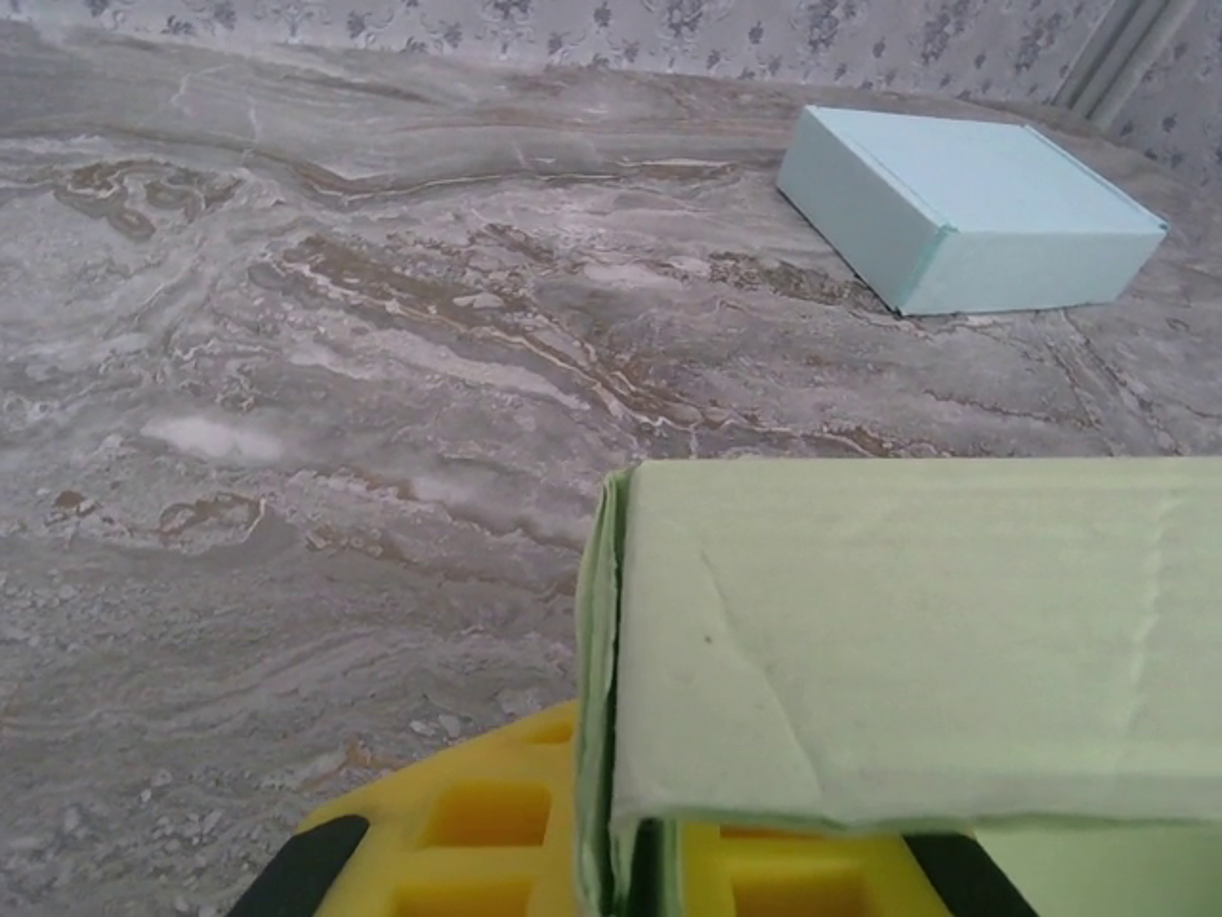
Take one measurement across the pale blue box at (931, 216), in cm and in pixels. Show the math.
Physical size: about 17.2 cm
Edge pixels: (793, 204), (1162, 238)
Size in the image = sqrt((1162 - 793)^2 + (238 - 204)^2) = 371 px
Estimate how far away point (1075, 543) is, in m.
0.063
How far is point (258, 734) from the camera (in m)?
0.144
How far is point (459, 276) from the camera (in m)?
0.261
